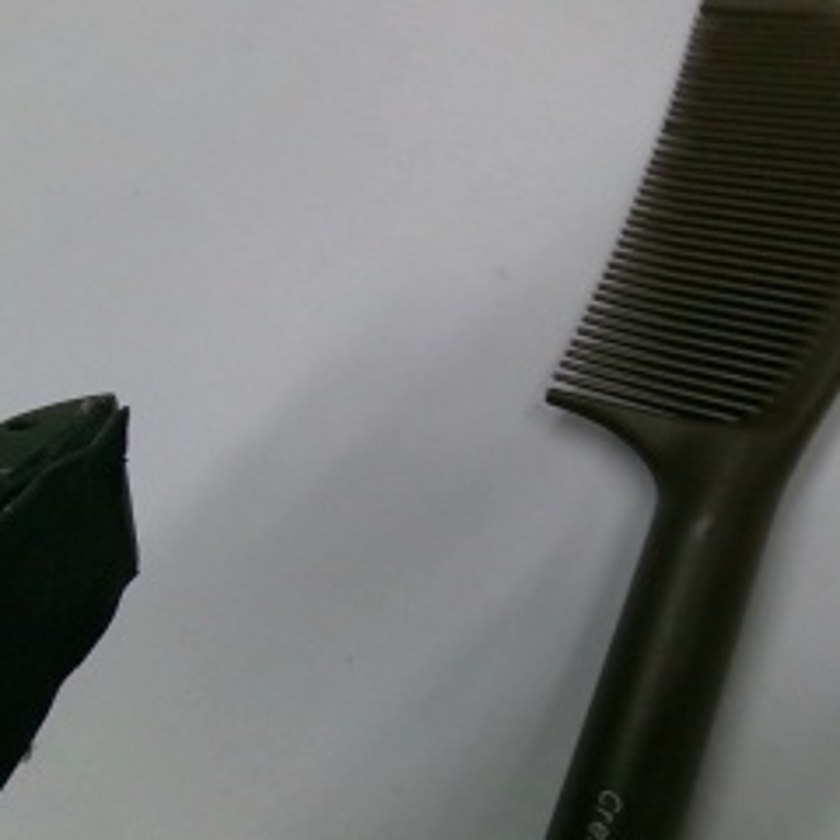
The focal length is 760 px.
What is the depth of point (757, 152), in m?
0.155
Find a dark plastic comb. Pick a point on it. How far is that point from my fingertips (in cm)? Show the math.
Where the fingertips would meet: pixel (519, 433), depth ≈ 11.2 cm
Dark plastic comb: pixel (754, 267), depth ≈ 14.6 cm
Forward = object depth - fingertip depth = 14.6 - 11.2 = 3.4 cm
Right of the fingertips ≈ 4.8 cm
Down from the fingertips ≈ -3.1 cm
Distance = sqrt(forward^2 + right^2 + down^2) = sqrt(3.4^2 + 4.8^2 + (-3.1)^2) = 6.6 cm
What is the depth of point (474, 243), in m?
0.167
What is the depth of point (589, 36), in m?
0.177
